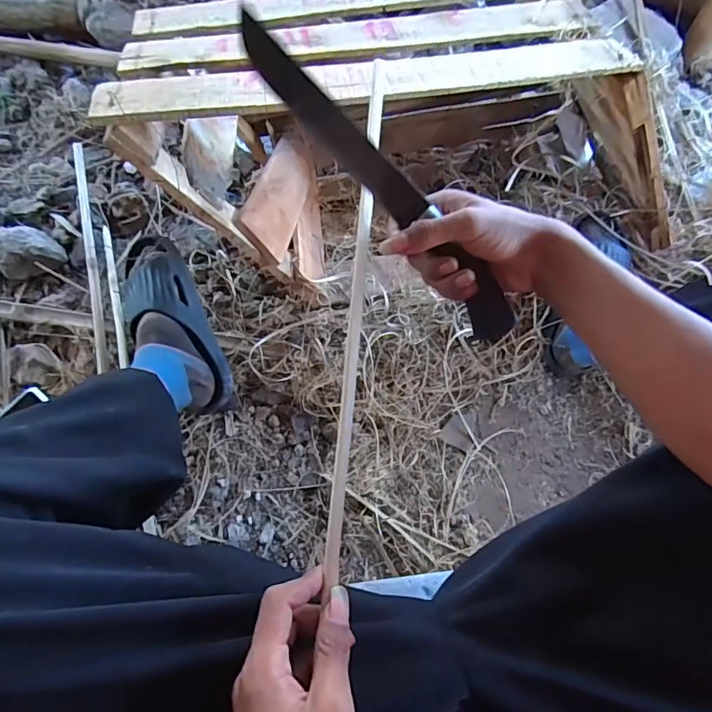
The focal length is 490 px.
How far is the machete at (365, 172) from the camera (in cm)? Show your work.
Edge pixels: (239, 8), (508, 333)
Actual span ~ 32.6 cm
Apparent span = sqrt((508 - 239)**2 + (333 - 8)**2) = 422 px
Distance = focal length * actual span / apparent span = 490 * 32.6 / 422 = 37.9 cm
